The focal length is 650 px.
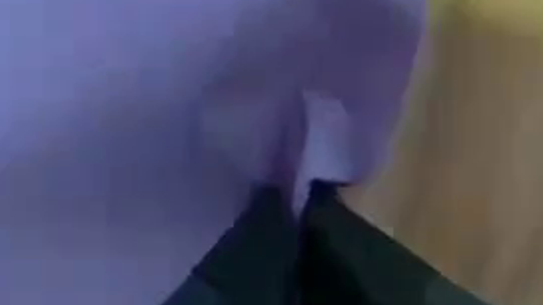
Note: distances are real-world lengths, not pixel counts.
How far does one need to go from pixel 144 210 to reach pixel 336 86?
0.04 meters

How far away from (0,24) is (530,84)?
0.281 ft

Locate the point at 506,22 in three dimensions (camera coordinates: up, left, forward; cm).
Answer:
(2.0, -3.6, 9.9)

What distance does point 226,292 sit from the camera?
0.07 metres

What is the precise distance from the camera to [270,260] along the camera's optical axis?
78 millimetres

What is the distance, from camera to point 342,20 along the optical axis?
0.339 feet

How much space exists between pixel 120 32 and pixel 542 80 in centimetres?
6.7

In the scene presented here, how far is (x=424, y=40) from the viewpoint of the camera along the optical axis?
102 millimetres

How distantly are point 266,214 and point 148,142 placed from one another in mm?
28

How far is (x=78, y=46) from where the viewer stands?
0.346 ft

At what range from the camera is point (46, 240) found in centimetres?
11.4

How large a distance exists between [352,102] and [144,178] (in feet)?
0.12

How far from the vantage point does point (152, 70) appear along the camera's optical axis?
0.350 ft

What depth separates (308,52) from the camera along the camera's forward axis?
0.346ft

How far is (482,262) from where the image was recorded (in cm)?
10.8

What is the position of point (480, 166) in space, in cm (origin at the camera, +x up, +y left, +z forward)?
(-0.2, -3.3, 10.4)

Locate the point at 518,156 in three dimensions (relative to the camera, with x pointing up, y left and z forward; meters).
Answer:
(0.000, -0.039, 0.104)
